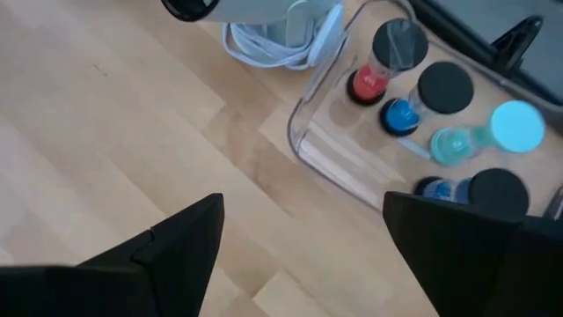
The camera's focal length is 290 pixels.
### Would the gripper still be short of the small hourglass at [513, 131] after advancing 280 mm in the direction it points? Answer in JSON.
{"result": false}

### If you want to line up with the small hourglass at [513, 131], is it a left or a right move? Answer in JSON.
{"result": "right"}

